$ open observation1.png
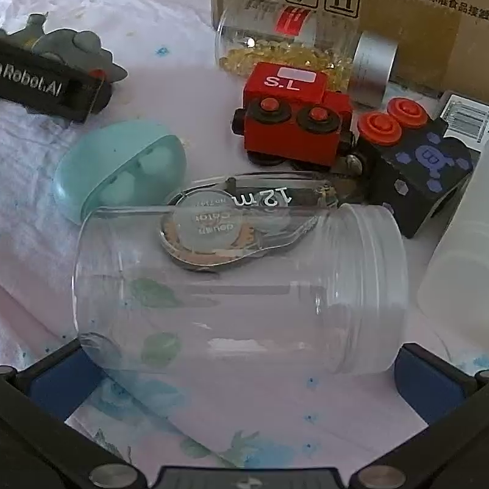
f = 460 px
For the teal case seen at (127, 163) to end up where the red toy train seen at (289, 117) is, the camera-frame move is 0.07 m to the right, 0.02 m up and 0.01 m forward.
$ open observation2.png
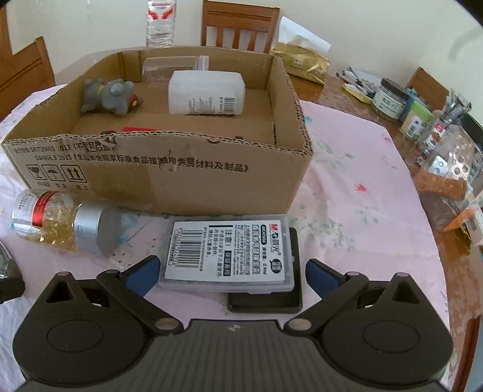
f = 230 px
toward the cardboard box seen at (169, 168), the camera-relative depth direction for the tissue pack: closer
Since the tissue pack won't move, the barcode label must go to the right in the image to meet it.
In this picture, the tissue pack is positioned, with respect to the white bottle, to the right.
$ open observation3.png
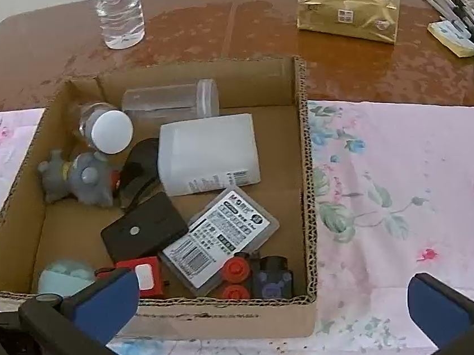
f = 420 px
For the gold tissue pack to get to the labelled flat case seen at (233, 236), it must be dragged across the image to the left.
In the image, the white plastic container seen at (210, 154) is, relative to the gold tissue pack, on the left.
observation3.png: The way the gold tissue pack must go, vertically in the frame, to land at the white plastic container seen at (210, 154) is down.
